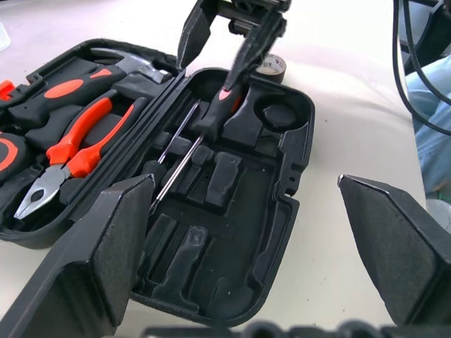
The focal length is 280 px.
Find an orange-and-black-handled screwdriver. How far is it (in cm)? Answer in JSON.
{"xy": [32, 114], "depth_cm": 25.0}
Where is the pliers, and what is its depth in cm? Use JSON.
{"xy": [69, 162], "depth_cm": 22.5}
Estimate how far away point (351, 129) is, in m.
0.31
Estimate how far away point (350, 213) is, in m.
0.09
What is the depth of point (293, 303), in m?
0.20
